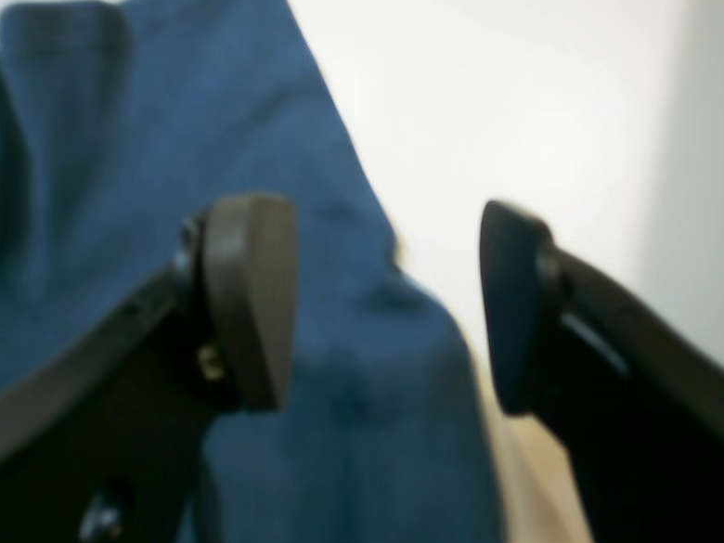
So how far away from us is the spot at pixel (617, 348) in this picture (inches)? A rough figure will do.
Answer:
3 in
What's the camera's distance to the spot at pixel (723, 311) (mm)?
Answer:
199 mm
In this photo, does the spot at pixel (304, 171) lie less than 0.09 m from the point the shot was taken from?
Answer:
no
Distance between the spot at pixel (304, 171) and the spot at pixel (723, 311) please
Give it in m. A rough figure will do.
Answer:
0.18 m
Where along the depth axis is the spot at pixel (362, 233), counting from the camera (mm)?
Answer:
203 mm
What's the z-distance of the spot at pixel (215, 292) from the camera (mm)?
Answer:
82 mm
